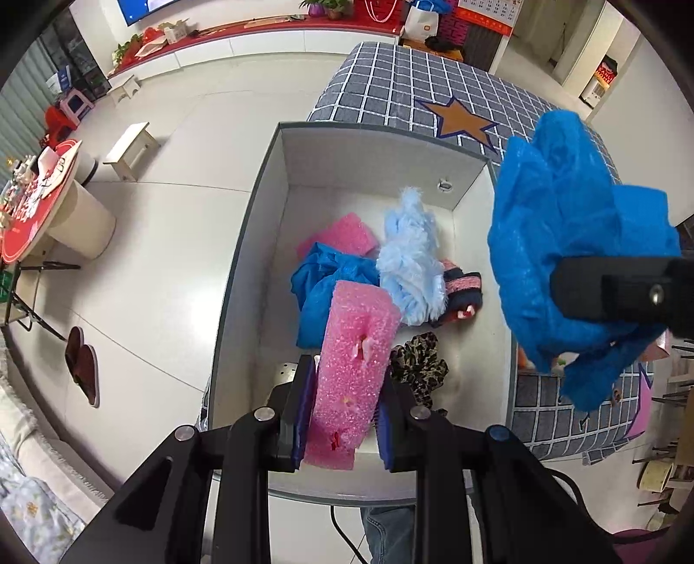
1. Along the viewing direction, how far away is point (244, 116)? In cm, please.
106.8
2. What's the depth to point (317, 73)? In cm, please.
116.6
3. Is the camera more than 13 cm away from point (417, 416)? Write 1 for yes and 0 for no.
0
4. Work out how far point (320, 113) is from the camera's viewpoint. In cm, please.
32.6
